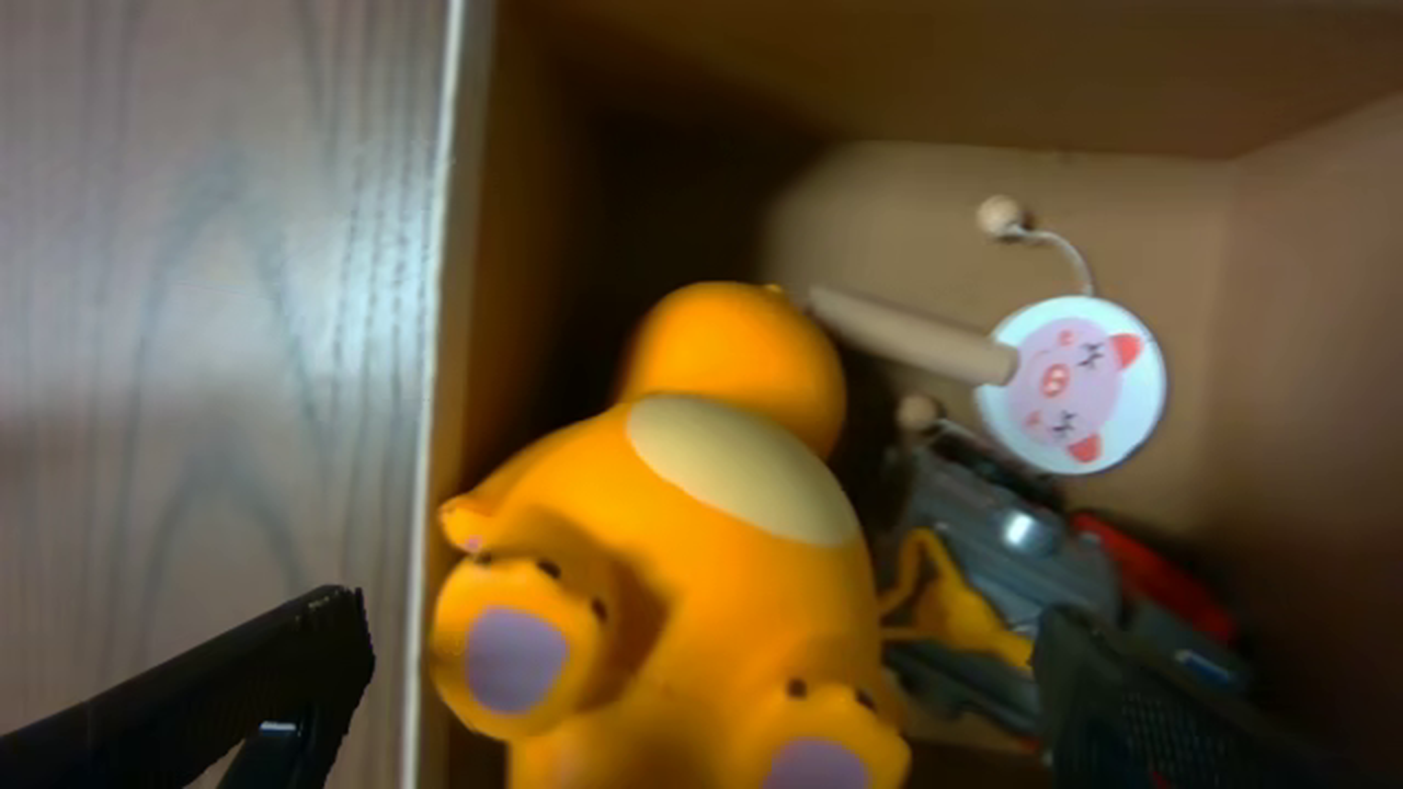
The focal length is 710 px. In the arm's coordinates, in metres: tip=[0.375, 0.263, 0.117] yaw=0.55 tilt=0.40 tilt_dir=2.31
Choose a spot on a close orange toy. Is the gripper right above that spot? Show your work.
Close orange toy: at (654, 647)
Where the gripper would land: (702, 609)
Gap right in the image ≈ -0.007 m
Gap up in the image ≈ -0.006 m
Image right, in the arm's axes = (cos(yaw), sin(yaw)) = (cos(0.55), sin(0.55)) = (0.853, 0.523)
Image up, in the arm's axes = (-sin(yaw), cos(yaw)) = (-0.523, 0.853)
Move = gap right × image right + gap up × image up = -0.007 × (0.853, 0.523) + (-0.006) × (-0.523, 0.853) = (-0.003, -0.009) m
Goal = tip + move = (0.375, 0.263) + (-0.003, -0.009) = (0.372, 0.254) m
Length of the move = √((-0.003)² + (-0.009)²) = 0.009 m
Lined up (within 0.02 m)? 0.009 < 0.02, so yes
